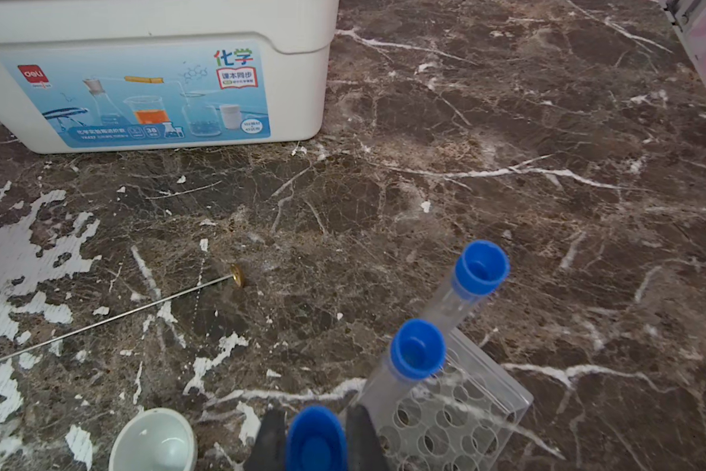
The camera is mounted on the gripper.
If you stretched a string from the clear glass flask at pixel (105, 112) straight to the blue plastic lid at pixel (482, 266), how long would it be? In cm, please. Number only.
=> 30
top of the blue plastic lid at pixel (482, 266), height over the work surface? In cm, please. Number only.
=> 17
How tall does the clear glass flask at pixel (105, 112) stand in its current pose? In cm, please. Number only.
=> 8
